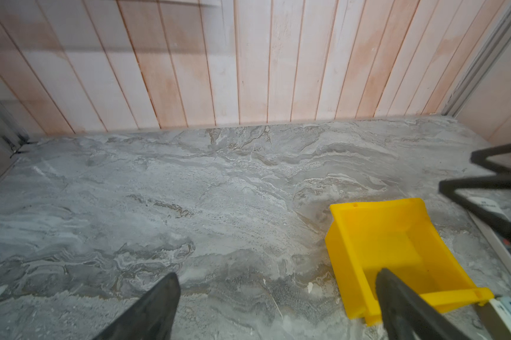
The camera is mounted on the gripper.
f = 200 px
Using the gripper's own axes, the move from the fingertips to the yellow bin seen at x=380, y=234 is 17.4 centimetres to the right, 15.3 centimetres down and 18.5 centimetres forward.
